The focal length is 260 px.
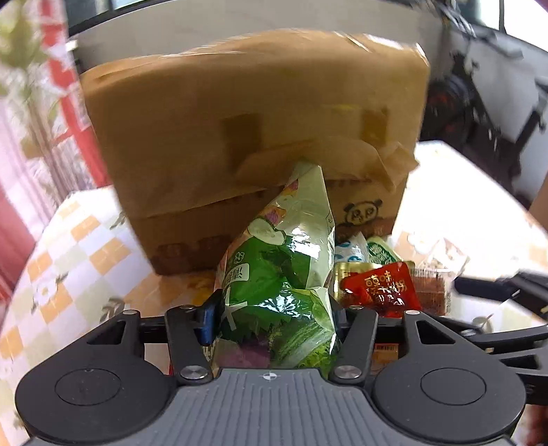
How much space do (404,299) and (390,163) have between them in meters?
0.12

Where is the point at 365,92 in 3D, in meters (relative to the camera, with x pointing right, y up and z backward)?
(0.070, 0.100, -0.173)

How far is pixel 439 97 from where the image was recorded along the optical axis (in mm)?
1251

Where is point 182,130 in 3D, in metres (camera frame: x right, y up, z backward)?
(-0.064, 0.066, -0.168)

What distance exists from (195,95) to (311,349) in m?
0.16

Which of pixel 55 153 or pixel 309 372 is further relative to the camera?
pixel 55 153

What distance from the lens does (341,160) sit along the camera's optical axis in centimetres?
21.1

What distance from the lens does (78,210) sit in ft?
1.28

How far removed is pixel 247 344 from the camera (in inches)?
3.86

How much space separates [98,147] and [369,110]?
21.4cm

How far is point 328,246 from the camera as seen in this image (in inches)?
5.25

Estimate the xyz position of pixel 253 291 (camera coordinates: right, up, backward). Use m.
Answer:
(-0.009, -0.028, -0.106)

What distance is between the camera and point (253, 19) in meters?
1.03

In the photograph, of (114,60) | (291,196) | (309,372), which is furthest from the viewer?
(114,60)

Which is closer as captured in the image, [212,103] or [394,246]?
[212,103]

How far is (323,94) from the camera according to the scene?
0.557 feet

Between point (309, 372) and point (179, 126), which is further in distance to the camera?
point (179, 126)

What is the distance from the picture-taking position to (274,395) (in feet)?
0.17

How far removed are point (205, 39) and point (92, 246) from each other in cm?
119.7

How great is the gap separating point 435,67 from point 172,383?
2.11 metres

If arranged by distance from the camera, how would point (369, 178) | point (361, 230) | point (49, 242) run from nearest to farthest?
1. point (369, 178)
2. point (361, 230)
3. point (49, 242)

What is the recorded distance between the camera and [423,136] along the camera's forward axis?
5.043ft

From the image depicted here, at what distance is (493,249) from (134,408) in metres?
0.40
